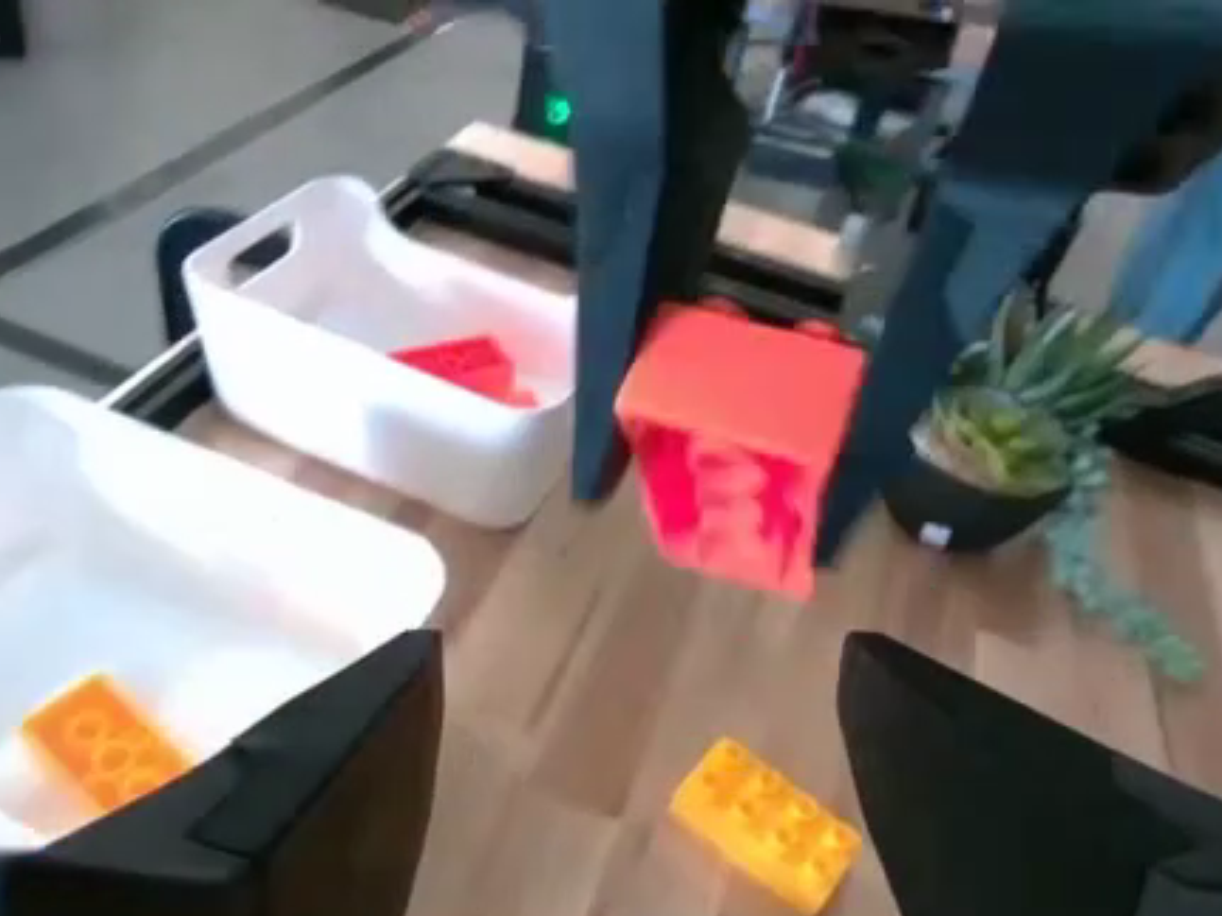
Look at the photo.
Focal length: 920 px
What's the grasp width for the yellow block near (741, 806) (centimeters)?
roughly 3.7 centimeters
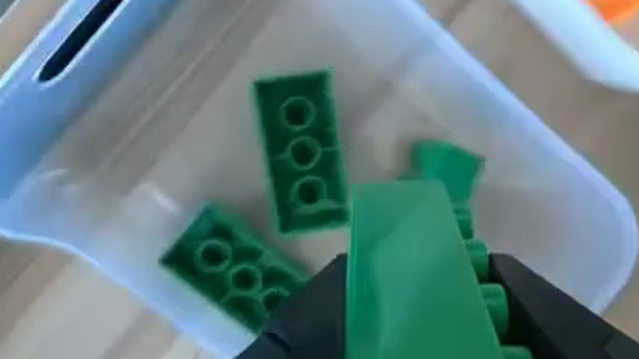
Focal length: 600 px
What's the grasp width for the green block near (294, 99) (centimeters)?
roughly 3.0 centimeters
